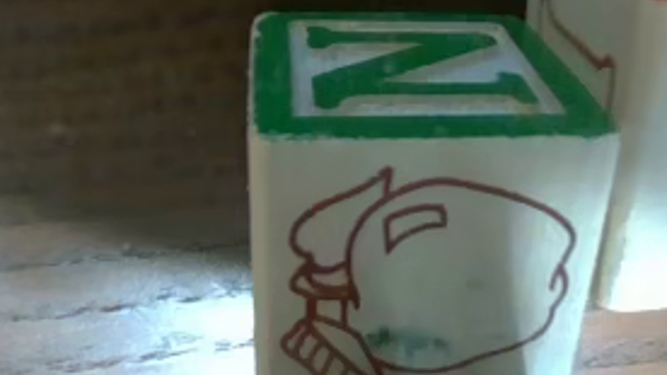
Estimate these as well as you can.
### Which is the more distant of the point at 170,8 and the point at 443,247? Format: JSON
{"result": "point at 170,8"}

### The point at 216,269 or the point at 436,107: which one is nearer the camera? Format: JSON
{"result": "point at 436,107"}

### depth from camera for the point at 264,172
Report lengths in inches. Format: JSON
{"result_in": 2.4}

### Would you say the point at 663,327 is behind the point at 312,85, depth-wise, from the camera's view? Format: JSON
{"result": true}

